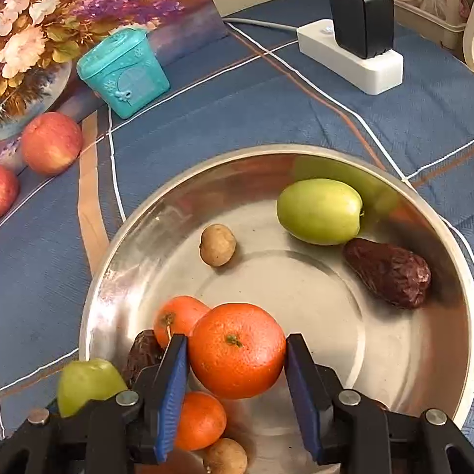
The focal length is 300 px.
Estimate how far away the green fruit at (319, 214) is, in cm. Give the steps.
True span ≈ 3.8 cm
Endpoints: (319, 178), (319, 245)
Span in the image = 245 − 178 = 67 px
Depth = focal length × true span ÷ span in the image = 300 × 3.8 ÷ 67 = 17.0 cm
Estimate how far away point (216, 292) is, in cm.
19.5
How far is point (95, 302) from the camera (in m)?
0.185
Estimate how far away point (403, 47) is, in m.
0.226
